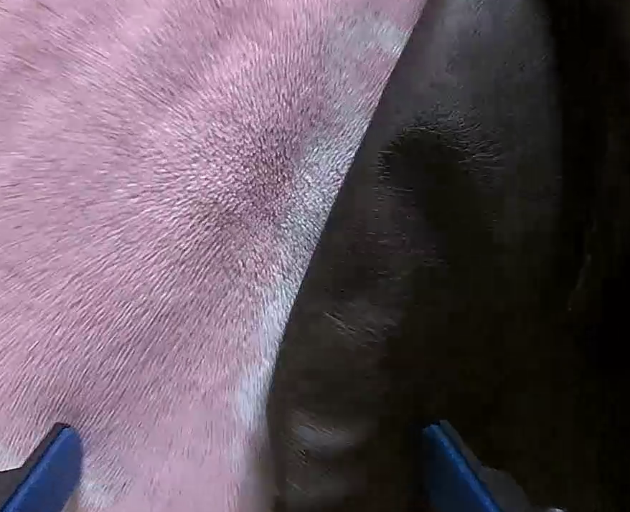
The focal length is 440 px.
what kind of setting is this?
it's too close up to tell the wider setting, with just fuzzy fabric and a dark leathery material filling the view.

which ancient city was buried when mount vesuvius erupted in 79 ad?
pompeii was buried, along with nearby towns like herculaneum.

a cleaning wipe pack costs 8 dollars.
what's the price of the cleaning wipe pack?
8 dollars

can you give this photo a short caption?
soft pink fuzzy fabric beside a dark, leathery surface.

What's the distance to point (x=56, y=8) from the camera position? Roughly is fine.
0.10 meters

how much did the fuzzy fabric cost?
can't tell from the photo

For the log: distance between the pink blanket at (x=24, y=189) and point (x=422, y=399)? Roughly is fine.
0.12 meters

